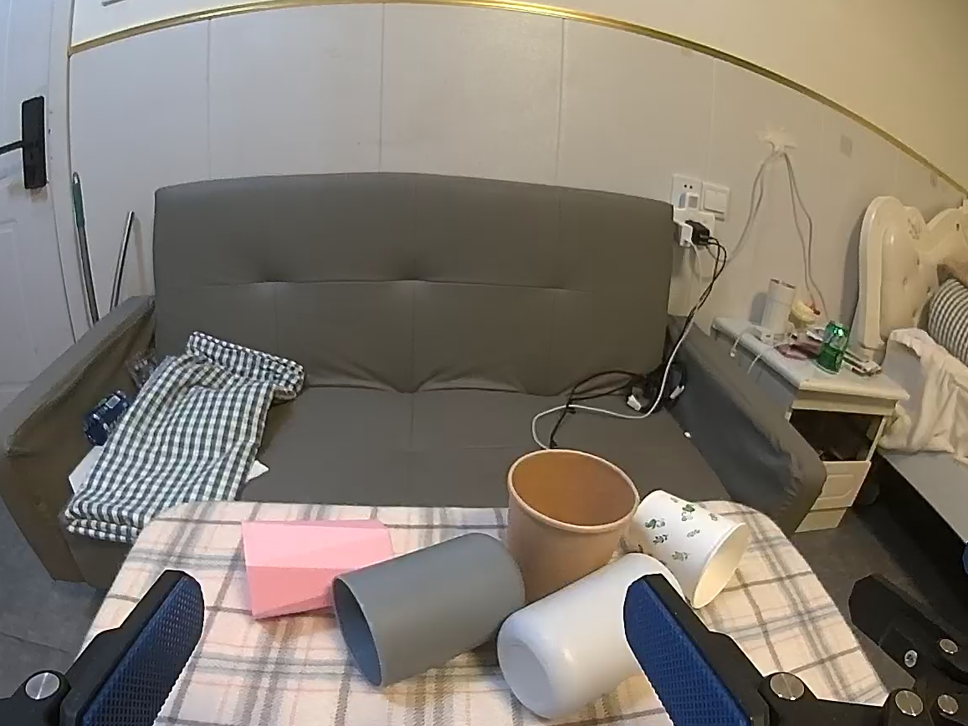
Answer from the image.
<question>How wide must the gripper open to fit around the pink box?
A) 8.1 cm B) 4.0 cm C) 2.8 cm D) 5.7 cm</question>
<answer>D</answer>
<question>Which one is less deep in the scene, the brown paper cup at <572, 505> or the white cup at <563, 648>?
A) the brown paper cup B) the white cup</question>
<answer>B</answer>
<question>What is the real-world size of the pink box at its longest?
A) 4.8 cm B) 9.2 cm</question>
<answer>B</answer>
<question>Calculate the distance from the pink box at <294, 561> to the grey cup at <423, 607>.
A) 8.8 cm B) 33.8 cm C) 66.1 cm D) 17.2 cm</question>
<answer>A</answer>
